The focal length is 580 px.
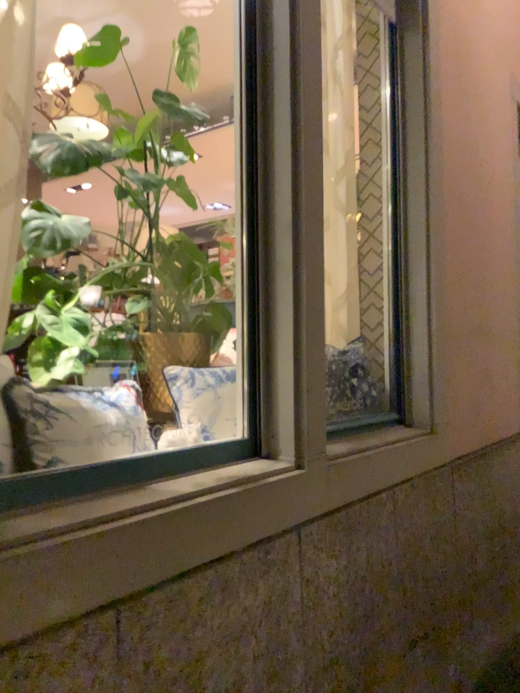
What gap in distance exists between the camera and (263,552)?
1.44m

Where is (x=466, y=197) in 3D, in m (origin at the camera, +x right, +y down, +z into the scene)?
(1.07, -0.73, 3.00)

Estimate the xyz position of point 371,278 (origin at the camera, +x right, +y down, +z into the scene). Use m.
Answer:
(0.53, -0.28, 2.74)

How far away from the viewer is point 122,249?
2012mm

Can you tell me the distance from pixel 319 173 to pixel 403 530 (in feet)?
4.28

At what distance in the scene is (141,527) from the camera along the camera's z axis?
1.15m

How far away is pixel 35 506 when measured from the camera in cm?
111

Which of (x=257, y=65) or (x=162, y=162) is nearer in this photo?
(x=257, y=65)

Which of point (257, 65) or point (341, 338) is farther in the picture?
point (341, 338)

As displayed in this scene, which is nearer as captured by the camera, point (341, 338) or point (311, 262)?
point (311, 262)

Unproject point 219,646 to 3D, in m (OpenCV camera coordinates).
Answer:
(-0.09, 0.68, 1.28)

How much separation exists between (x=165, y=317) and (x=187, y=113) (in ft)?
2.31

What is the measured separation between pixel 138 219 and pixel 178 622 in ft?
4.28

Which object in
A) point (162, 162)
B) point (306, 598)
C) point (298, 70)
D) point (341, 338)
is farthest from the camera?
point (341, 338)

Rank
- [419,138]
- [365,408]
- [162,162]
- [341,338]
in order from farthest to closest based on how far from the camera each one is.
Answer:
1. [341,338]
2. [419,138]
3. [365,408]
4. [162,162]

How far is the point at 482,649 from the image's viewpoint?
2.80 m

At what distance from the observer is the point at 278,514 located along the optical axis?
1530mm

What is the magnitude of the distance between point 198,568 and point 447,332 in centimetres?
179

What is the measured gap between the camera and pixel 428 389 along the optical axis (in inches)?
98.0

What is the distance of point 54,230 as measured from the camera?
1.58 meters

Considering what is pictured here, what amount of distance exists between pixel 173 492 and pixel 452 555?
1.70 metres

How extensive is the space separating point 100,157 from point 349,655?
163 centimetres

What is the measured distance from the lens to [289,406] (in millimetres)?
1655
